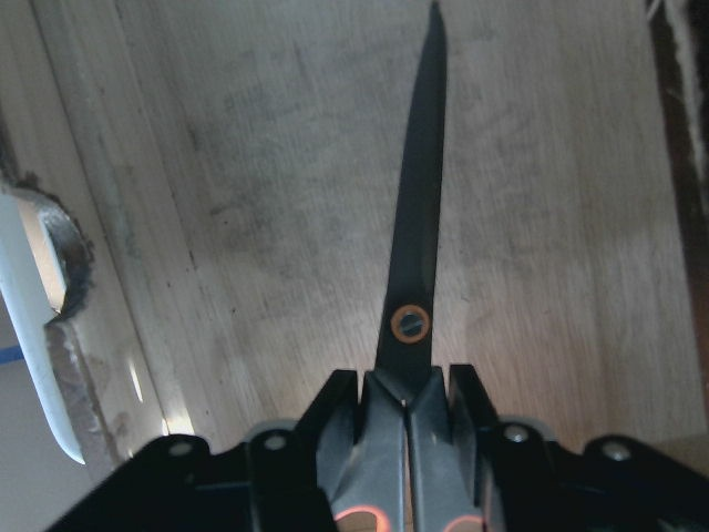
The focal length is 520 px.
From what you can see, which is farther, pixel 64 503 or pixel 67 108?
pixel 64 503

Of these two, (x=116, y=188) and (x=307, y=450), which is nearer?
(x=307, y=450)

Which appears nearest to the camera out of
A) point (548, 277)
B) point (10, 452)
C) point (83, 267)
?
point (83, 267)

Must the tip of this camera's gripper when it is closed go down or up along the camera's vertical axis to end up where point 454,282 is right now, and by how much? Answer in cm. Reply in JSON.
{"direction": "up", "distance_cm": 3.2}

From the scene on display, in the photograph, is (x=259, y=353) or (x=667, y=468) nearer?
(x=667, y=468)

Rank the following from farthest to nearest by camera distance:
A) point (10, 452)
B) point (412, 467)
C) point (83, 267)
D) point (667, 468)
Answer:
point (10, 452), point (83, 267), point (412, 467), point (667, 468)

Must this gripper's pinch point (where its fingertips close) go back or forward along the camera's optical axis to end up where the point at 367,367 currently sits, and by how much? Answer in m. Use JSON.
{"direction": "forward", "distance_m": 0.054}

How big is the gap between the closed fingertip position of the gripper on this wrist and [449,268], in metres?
0.061

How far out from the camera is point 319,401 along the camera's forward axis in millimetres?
130

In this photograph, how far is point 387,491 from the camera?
0.448ft

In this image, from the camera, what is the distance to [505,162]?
19.3 centimetres

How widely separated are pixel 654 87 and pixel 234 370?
0.640 ft

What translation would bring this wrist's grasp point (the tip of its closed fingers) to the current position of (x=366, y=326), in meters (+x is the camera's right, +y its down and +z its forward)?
(-0.010, -0.014, 0.051)

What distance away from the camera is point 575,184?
0.631 ft

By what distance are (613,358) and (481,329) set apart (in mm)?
53

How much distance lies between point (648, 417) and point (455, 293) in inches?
3.65

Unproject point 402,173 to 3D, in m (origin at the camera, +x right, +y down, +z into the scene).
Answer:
(0.010, -0.024, 0.137)

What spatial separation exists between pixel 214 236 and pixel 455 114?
0.106m

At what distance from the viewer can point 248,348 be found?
21.7 centimetres

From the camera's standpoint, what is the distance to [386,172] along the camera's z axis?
0.198m

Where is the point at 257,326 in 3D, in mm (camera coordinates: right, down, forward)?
(-44, 26, 215)

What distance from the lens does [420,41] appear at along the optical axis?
18.8 cm

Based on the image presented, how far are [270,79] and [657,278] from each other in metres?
0.165

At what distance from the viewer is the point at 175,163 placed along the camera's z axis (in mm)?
206

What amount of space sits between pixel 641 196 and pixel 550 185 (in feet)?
0.111

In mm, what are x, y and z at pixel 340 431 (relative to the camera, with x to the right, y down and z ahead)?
(-5, 41, 126)

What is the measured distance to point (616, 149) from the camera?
0.620 feet
